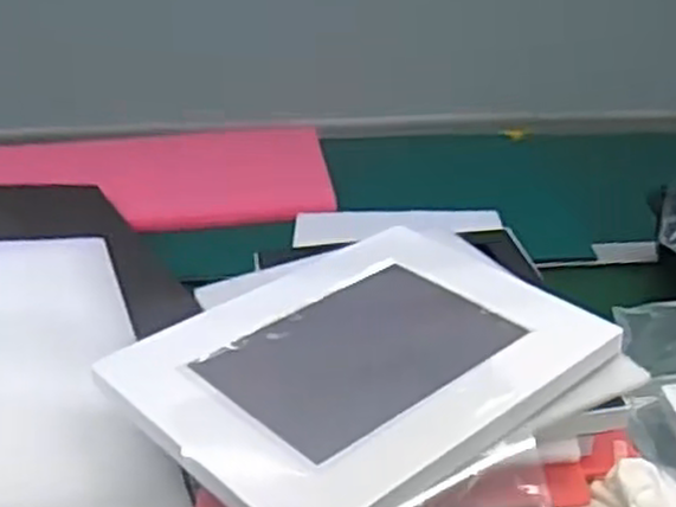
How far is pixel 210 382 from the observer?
626 mm

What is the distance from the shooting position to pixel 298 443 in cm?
56.4

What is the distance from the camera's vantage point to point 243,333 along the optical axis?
2.227ft

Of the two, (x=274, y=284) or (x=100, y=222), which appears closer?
(x=274, y=284)

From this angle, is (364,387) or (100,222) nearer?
(364,387)

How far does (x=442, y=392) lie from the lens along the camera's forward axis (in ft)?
1.94

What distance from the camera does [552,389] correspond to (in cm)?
57.5

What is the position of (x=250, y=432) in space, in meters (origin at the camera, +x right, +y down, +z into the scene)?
(-0.055, 0.115, 0.571)

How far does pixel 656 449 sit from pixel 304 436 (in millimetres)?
281

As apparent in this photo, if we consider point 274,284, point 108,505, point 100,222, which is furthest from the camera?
point 100,222

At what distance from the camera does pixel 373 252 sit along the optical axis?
2.488ft

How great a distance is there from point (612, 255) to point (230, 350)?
48.5cm

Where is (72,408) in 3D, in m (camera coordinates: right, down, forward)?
(-0.192, 0.115, 0.672)

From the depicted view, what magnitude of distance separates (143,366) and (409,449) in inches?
8.33

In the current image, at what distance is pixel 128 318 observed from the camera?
80.9cm

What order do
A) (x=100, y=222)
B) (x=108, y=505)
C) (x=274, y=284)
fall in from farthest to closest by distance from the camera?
(x=100, y=222), (x=274, y=284), (x=108, y=505)

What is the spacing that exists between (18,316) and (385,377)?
0.33 m

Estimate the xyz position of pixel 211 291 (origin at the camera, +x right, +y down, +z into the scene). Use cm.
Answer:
(-10.5, 3.4, 76.3)

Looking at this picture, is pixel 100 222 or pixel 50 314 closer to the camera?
pixel 50 314

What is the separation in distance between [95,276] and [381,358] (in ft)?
1.10

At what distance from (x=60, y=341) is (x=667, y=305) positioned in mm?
494

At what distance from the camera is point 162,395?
60.8cm

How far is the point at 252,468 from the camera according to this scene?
0.54 meters
